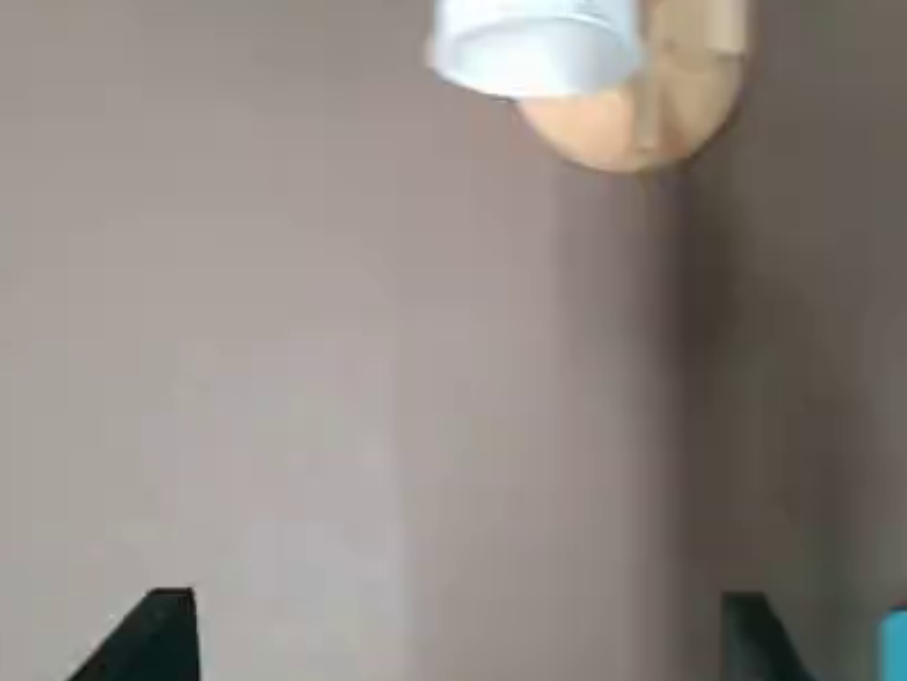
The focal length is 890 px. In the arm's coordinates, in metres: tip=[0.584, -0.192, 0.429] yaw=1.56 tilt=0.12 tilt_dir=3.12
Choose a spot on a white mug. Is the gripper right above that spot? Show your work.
White mug: at (515, 35)
Going straight down, the gripper lands at: (508, 387)
Error right in the image ≈ 0.006 m
Error up in the image ≈ 0.170 m
Image right, in the arm's axes = (cos(yaw), sin(yaw)) = (cos(1.56), sin(1.56)) = (0.011, 1.000)
Image up, in the arm's axes = (-sin(yaw), cos(yaw)) = (-1.000, 0.011)
Move = error right × image right + error up × image up = 0.006 × (0.011, 1.000) + 0.170 × (-1.000, 0.011) = (-0.170, 0.008) m
New position = tip + move = (0.584, -0.192) + (-0.170, 0.008) = (0.414, -0.184) m
Length of the move = √((-0.170)² + 0.008²) = 0.170 m
Lined up (within 0.02 m)? 0.170 ≥ 0.02, so no
